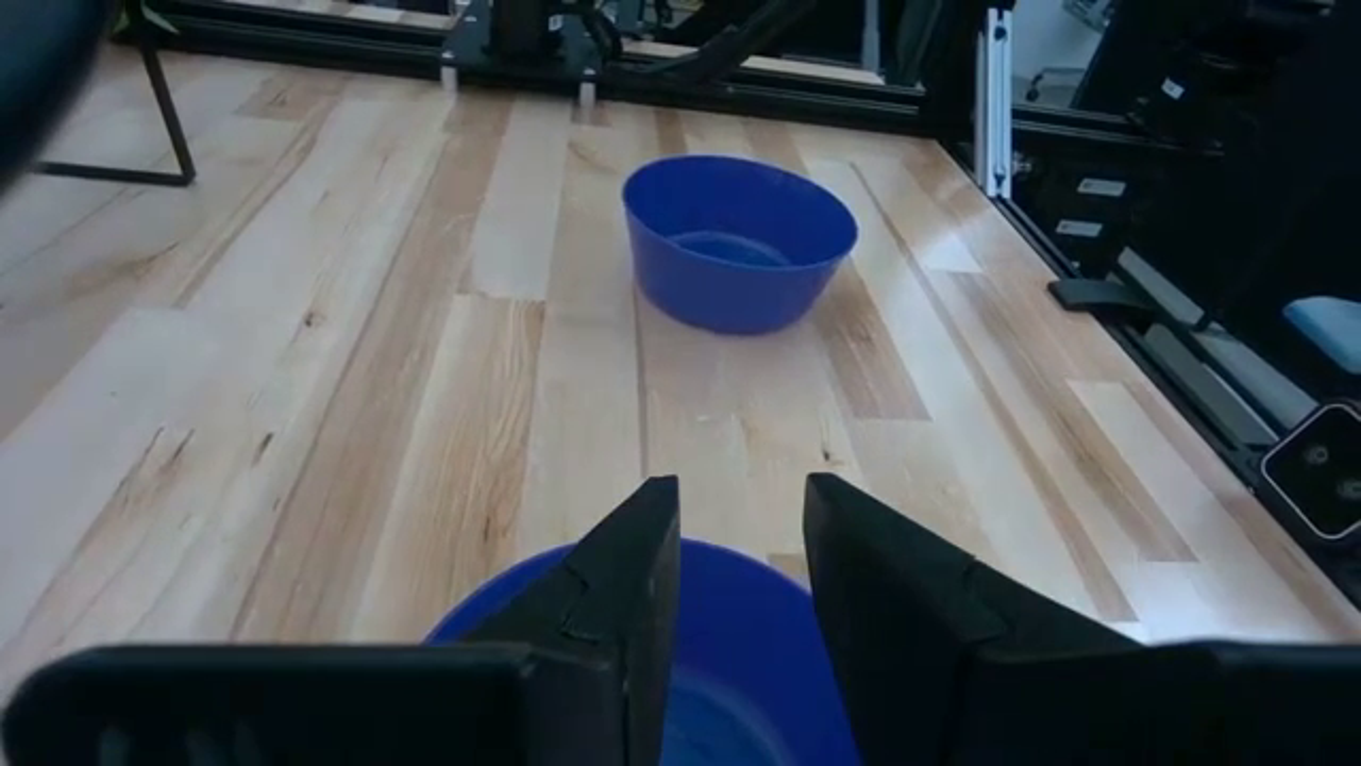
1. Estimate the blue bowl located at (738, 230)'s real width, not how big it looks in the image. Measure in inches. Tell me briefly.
About 4.4 in, judging by the image.
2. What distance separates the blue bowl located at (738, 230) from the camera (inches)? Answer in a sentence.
I'd say 16.0 in.
